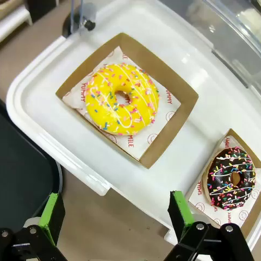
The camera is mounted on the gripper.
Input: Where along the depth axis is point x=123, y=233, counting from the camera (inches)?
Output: 9.3 inches.
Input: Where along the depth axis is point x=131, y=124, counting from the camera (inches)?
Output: 9.0 inches.
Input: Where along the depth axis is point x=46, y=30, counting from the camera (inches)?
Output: 10.3 inches.
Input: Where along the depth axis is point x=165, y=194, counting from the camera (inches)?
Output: 10.1 inches.
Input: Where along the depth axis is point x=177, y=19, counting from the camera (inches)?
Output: 12.0 inches.
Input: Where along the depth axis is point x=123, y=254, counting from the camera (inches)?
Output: 9.1 inches.
